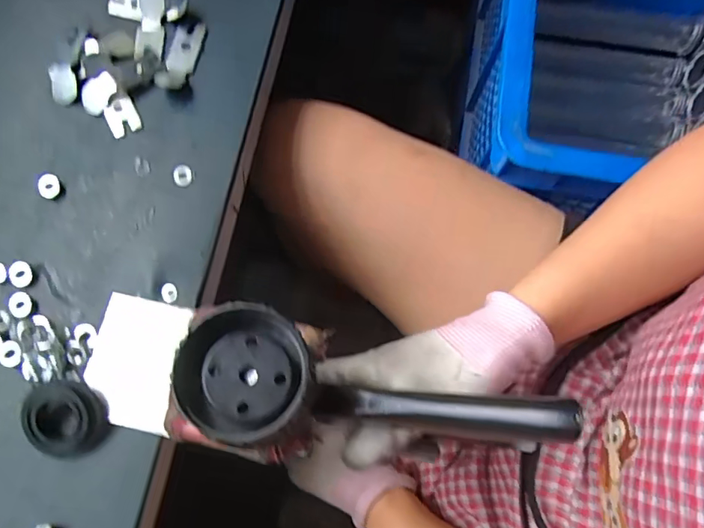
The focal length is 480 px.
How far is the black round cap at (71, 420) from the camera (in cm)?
27.0
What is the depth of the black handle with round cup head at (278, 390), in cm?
23.0
